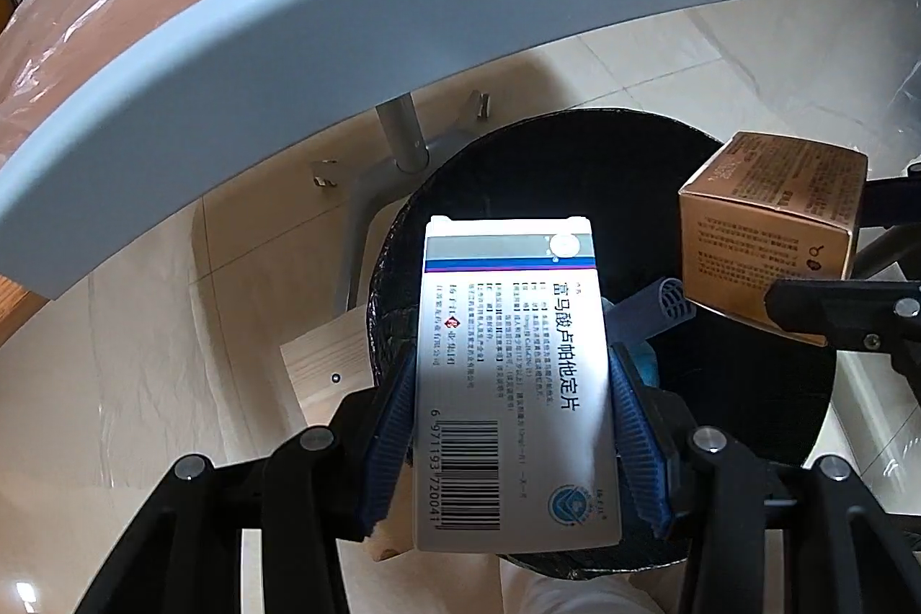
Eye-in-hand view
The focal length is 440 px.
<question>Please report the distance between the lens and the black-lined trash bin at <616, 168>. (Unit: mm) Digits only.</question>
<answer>262</answer>
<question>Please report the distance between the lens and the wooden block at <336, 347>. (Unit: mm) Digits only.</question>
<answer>411</answer>
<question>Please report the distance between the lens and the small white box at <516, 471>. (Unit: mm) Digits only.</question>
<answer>95</answer>
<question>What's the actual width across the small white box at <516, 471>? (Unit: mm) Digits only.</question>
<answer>48</answer>
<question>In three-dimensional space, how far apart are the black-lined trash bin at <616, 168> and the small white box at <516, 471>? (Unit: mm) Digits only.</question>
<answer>206</answer>
